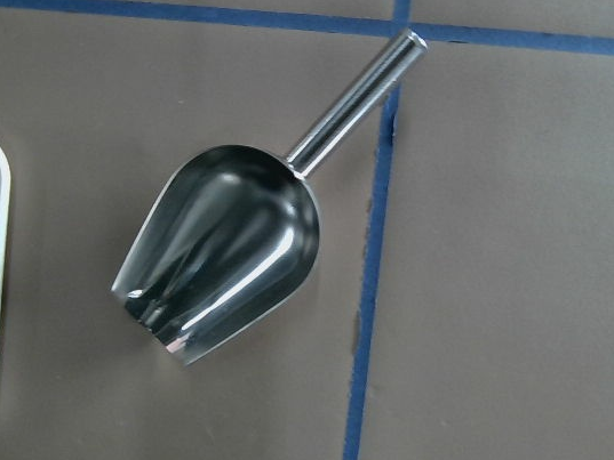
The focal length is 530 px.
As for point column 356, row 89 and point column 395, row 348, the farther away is point column 395, row 348.
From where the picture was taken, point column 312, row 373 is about 0.342m away.
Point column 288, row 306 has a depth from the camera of 0.342m.
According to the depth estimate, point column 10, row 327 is 0.353m from the camera.
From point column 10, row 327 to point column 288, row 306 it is 0.191m.
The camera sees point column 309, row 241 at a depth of 0.307m.
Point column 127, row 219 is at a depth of 0.347m.
